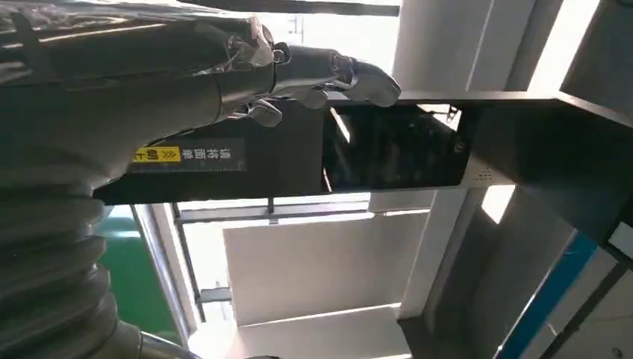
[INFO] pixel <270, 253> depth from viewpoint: 8.7ft
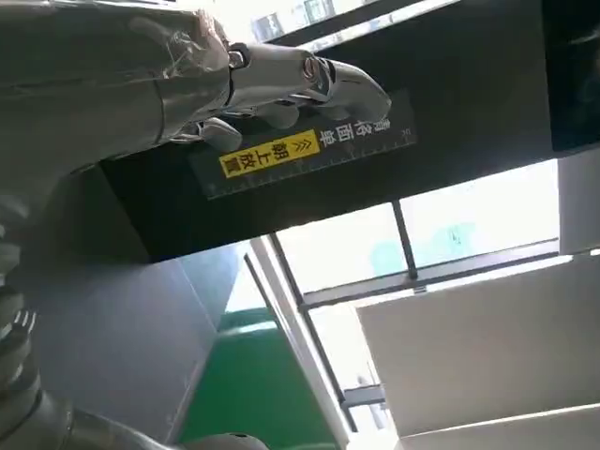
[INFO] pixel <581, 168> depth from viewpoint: 6.9ft
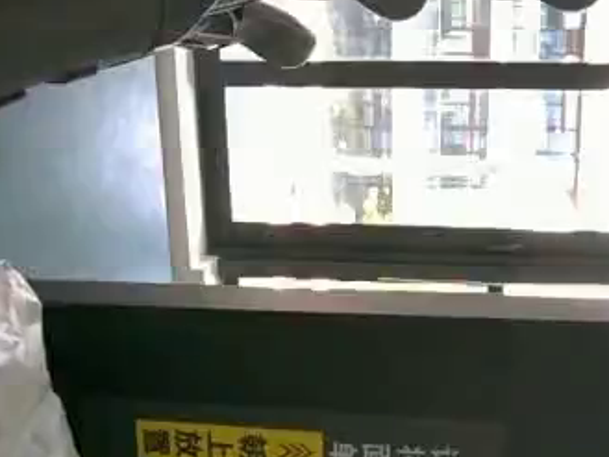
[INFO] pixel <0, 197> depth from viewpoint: 1.5ft
